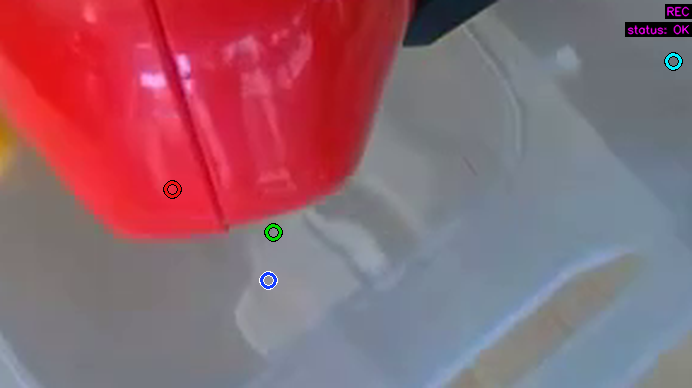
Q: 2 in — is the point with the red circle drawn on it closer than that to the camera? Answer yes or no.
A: no
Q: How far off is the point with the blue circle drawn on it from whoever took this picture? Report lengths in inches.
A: The depth is 6.6 in.
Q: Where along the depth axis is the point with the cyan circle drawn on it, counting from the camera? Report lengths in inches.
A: The depth is 7.6 in.
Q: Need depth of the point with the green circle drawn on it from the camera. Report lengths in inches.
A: Its depth is about 6.6 in.
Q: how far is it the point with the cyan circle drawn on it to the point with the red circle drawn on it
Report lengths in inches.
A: The distance is about 5.8 in.
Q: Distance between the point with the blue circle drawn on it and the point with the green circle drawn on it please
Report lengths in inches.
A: The distance is about 0.4 in.
